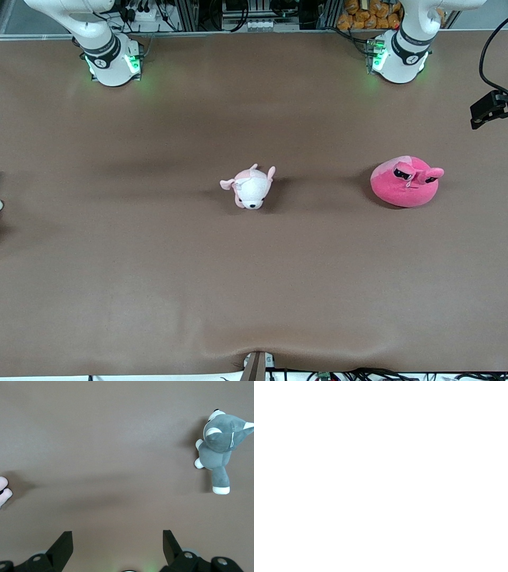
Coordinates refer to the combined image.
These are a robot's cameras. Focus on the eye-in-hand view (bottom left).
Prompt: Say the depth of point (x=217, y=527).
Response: about 0.645 meters

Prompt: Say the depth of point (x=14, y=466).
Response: about 0.625 meters

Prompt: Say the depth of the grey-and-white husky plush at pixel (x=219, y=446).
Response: about 0.465 meters

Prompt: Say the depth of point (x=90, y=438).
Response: about 0.597 meters

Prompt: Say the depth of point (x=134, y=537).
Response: about 0.664 meters

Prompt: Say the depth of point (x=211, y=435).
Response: about 0.448 meters

